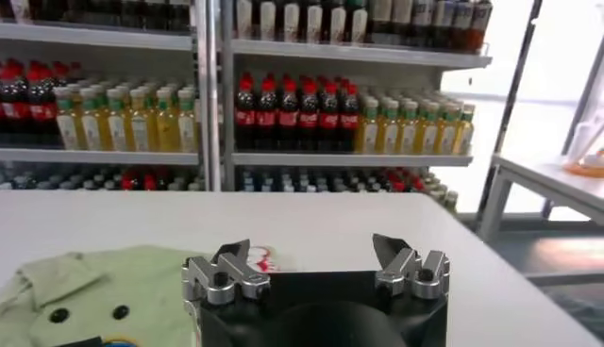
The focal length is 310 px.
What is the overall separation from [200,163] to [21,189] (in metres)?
0.626

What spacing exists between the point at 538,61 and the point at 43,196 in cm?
218.7

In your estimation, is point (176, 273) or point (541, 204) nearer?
point (176, 273)

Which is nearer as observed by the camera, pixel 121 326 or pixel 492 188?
pixel 121 326

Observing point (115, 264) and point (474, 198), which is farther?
point (474, 198)

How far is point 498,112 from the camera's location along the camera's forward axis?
170.4 centimetres

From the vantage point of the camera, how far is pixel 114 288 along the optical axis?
1.066 ft

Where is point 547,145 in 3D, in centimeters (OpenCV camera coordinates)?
(148.5, -19.5, 190.3)

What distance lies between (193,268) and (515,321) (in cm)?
35.0

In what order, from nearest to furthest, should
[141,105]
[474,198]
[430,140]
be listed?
[141,105]
[430,140]
[474,198]

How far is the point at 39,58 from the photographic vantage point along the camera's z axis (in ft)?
3.869

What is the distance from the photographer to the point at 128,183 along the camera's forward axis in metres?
1.071

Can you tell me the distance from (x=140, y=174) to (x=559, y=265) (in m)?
2.217

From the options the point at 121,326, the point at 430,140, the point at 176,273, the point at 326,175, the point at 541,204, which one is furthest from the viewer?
the point at 541,204

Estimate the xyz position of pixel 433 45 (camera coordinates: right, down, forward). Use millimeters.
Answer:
(440, -454, 1073)

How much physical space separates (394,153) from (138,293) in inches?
38.43

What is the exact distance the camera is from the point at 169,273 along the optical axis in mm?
347

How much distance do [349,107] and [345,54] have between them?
6.76 inches

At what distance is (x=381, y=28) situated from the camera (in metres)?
1.026

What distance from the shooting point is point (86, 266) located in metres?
0.349

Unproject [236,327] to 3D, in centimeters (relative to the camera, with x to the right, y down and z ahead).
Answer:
(-3.0, 6.5, 13.4)

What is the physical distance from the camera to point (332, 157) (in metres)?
1.084

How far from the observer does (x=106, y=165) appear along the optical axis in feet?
4.049
